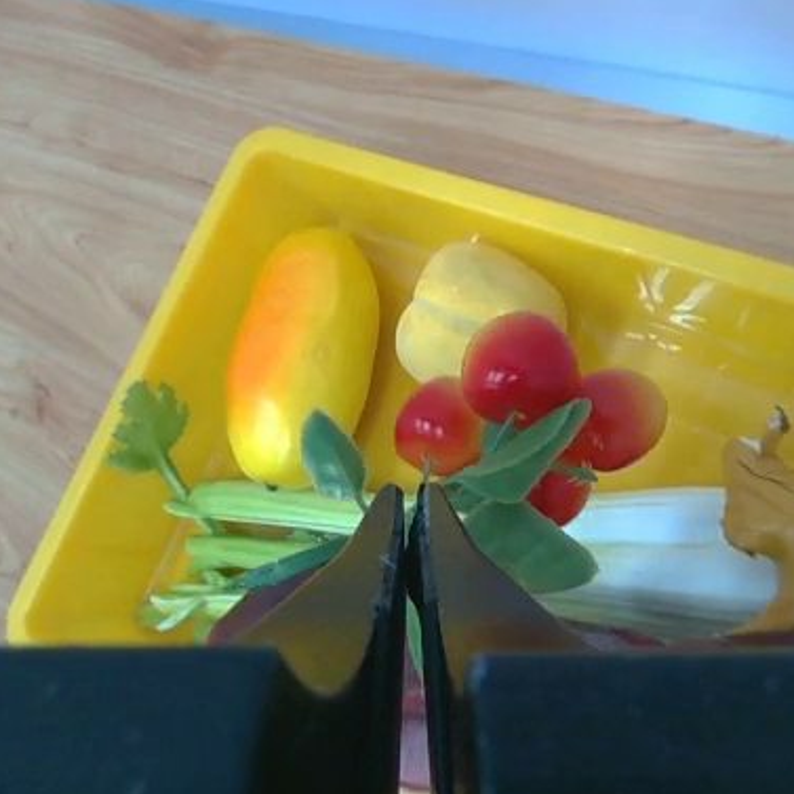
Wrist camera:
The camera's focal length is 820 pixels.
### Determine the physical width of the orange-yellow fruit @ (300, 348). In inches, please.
2.3 inches

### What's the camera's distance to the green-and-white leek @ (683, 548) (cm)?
25.6 centimetres

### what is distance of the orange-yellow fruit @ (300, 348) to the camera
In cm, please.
31.8 centimetres

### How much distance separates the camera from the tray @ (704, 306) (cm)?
27.7 centimetres

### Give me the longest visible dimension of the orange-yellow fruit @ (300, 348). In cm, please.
11.0 centimetres

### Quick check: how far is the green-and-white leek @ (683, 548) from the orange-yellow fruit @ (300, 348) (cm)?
15.8 centimetres

